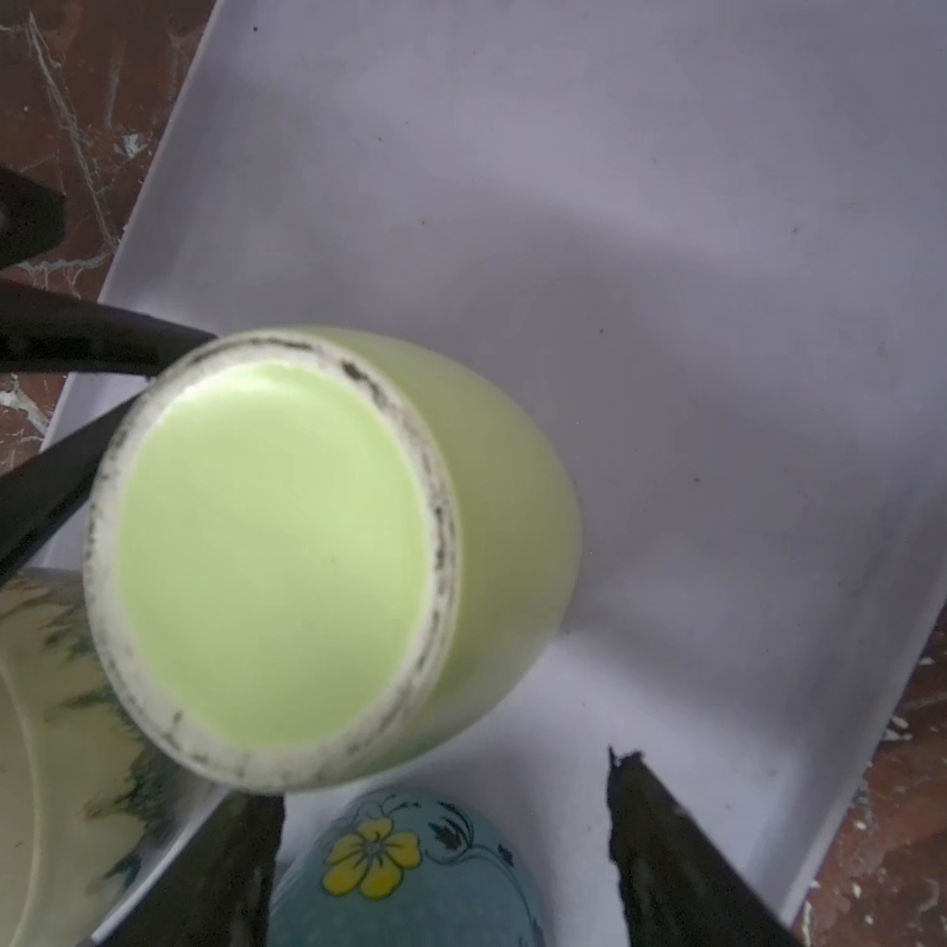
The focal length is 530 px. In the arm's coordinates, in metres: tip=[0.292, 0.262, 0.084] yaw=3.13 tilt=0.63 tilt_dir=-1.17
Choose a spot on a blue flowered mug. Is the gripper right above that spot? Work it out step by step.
Blue flowered mug: pixel (399, 869)
Where the gripper would land: (500, 679)
Error right in the picture ≈ -0.020 m
Error up in the picture ≈ -0.035 m
Picture right, in the arm's axes = (cos(yaw), sin(yaw)) = (cos(3.13), sin(3.13)) = (-1.000, 0.012)
Picture up, in the arm's axes = (-sin(yaw), cos(yaw)) = (-0.012, -1.000)
Move = error right × picture right + error up × picture up = -0.020 × (-1.000, 0.012) + (-0.035) × (-0.012, -1.000) = (0.020, 0.035) m
Goal = tip + move = (0.292, 0.262) + (0.020, 0.035) = (0.312, 0.297) m
Length of the move = √(0.020² + 0.035²) = 0.040 m
Lined up (within 0.02 m)? 0.040 ≥ 0.02, so no
